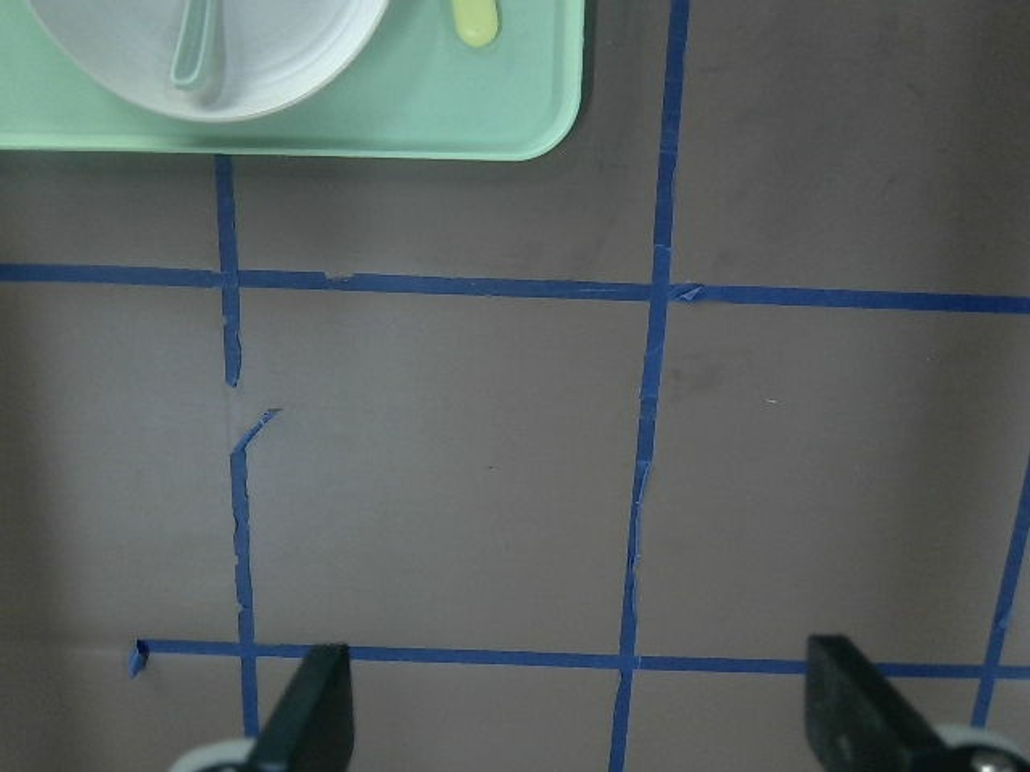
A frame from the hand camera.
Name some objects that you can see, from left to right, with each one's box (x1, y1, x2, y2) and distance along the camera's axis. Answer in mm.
light green tray: [0, 0, 584, 161], 396 mm
white bowl: [27, 0, 389, 122], 392 mm
light green spoon: [171, 0, 222, 92], 390 mm

